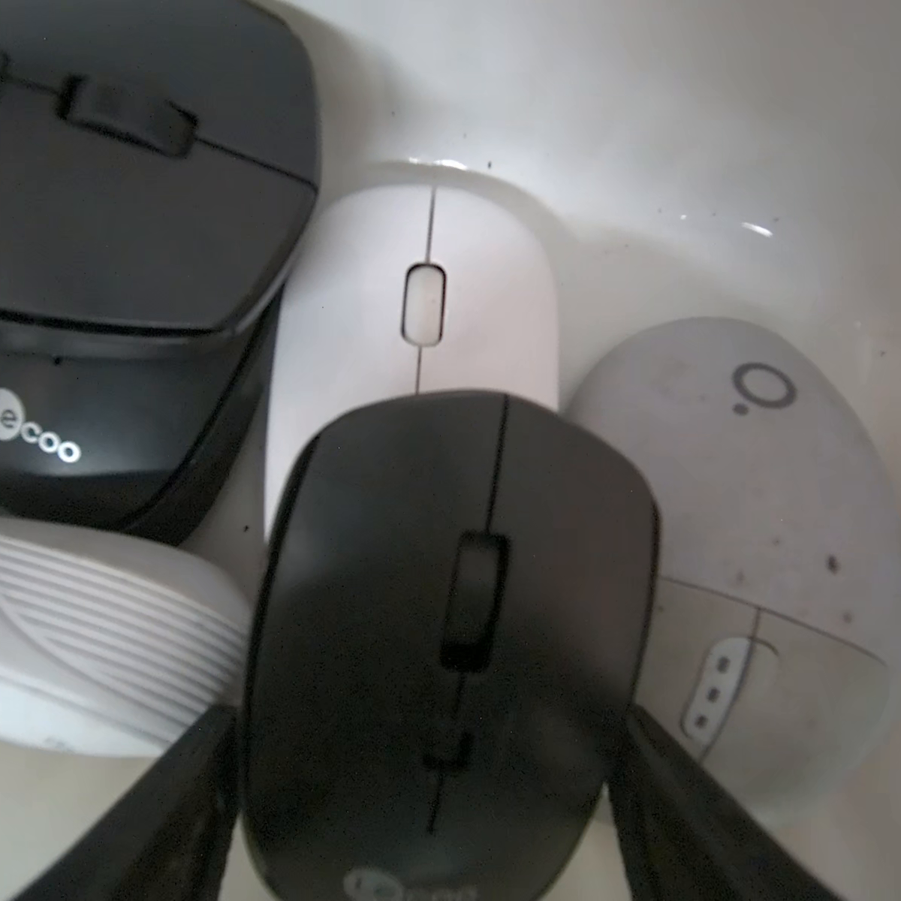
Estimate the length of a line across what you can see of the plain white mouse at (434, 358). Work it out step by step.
Real size ≈ 5.6 cm
Edge pixels: (274, 358), (557, 358)
Size in the image = 557 − 274 = 283 px
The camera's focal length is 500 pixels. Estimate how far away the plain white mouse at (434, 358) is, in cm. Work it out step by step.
Distance = focal length × real size / size in the image = 500 × 5.6 / 283 = 9.9 cm
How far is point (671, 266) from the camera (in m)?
0.115
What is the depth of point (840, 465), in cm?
9.5
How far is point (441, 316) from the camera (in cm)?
9.9
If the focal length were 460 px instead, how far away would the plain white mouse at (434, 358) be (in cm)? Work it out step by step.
Distance = focal length × real size / size in the image = 460 × 5.6 / 283 = 9.1 cm
